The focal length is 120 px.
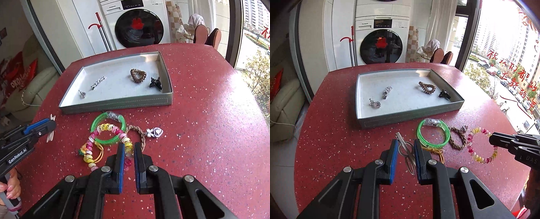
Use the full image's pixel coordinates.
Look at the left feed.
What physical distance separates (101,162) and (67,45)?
3.577ft

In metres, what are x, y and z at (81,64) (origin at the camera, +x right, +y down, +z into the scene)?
(-0.267, -0.235, 0.517)

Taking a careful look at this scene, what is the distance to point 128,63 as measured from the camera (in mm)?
387

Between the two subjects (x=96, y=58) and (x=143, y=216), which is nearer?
(x=143, y=216)

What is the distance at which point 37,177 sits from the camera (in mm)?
181

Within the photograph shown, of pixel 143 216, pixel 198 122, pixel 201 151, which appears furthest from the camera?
pixel 198 122

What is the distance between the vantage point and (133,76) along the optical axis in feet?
1.02

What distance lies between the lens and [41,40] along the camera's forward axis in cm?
71.4

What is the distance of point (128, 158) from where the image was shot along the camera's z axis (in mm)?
117

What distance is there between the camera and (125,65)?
38.4 centimetres

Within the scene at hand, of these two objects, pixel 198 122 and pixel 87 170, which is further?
pixel 198 122

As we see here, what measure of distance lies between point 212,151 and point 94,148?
22.6 cm

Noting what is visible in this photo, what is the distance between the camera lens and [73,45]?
0.84m

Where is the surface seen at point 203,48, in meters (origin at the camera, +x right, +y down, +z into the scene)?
(0.310, -0.277, 0.405)

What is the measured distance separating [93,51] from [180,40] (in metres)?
0.96

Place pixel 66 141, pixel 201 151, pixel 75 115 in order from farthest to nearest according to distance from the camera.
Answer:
pixel 75 115 > pixel 66 141 > pixel 201 151

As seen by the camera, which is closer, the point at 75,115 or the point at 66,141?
the point at 66,141

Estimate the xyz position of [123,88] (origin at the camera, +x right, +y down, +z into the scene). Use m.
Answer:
(-0.029, -0.058, 0.308)

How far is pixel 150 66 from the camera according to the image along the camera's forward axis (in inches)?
14.03

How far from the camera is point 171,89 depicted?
229mm

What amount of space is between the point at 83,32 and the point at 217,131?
1.34m

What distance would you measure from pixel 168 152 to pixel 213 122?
118 millimetres

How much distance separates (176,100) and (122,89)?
5.49 inches
